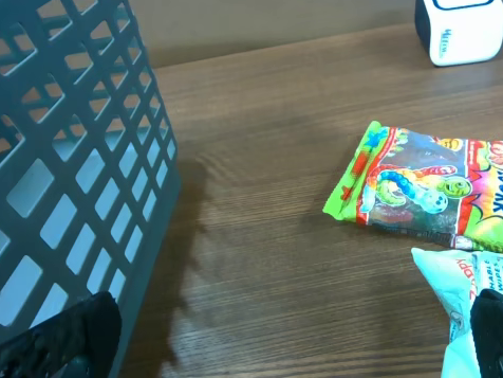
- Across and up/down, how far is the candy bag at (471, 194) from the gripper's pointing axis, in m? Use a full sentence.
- The alignment correction needed for the candy bag at (471, 194) in the gripper's own frame is 0.12 m to the right and 0.04 m down.
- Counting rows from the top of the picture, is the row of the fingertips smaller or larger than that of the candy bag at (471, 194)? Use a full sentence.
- The row number is larger for the fingertips.
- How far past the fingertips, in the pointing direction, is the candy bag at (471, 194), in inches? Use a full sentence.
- The remaining forward travel before the fingers are even with the candy bag at (471, 194) is 6 in.
